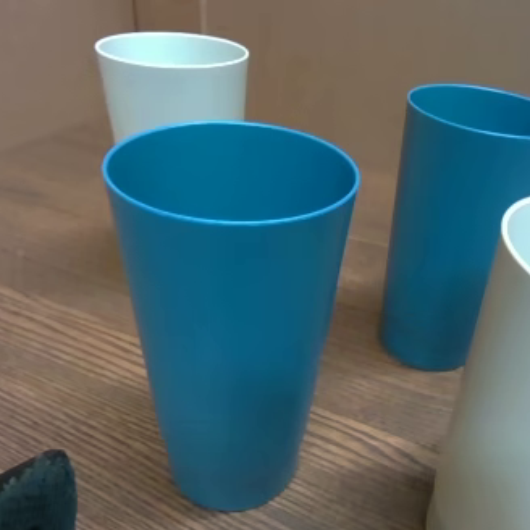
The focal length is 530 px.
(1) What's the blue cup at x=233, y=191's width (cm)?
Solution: 7.4 cm
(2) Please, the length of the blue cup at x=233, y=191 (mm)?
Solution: 166 mm
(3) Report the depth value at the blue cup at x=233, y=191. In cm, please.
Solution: 23.6 cm
